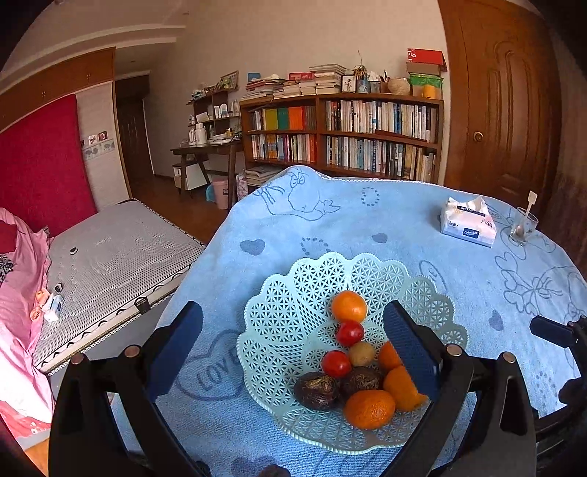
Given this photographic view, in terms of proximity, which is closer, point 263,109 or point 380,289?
point 380,289

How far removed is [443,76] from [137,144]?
5.781m

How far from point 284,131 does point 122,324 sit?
1.685 metres

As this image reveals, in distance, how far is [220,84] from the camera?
6.504ft

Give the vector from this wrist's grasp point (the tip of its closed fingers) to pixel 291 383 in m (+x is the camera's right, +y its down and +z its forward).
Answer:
(0.000, 0.094, 0.042)

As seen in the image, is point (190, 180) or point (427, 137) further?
point (190, 180)

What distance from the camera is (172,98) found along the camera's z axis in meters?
2.916

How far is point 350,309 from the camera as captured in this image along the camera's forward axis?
8.87 inches

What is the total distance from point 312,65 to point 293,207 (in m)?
1.578

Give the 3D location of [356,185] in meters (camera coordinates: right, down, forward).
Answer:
(0.164, -0.139, 0.546)

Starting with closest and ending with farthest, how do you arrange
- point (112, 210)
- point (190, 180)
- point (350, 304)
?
point (350, 304), point (112, 210), point (190, 180)

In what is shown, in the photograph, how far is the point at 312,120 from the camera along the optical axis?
150.6cm

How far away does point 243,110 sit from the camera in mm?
1766

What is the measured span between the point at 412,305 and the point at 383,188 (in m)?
0.379

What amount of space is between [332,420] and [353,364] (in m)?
0.059

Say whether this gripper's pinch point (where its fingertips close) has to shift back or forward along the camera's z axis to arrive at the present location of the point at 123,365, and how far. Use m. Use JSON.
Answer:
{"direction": "back", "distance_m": 0.078}

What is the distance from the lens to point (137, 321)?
0.737 m

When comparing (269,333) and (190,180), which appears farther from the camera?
(190,180)

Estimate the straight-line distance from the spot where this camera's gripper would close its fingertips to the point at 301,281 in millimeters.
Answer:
123

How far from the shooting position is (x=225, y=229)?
32.9cm

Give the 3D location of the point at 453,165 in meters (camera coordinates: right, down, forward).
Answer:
(1.056, -0.488, 1.134)

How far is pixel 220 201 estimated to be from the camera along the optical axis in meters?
2.439

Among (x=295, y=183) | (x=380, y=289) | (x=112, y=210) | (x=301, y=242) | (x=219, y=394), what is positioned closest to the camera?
(x=219, y=394)

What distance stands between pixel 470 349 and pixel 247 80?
8.199 feet

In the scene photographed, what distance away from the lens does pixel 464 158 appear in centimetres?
106.2

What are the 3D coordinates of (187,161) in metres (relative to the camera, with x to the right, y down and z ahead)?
(-1.415, -1.063, 2.714)

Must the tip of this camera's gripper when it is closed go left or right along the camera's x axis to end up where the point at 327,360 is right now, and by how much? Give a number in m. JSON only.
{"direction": "right", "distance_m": 0.033}
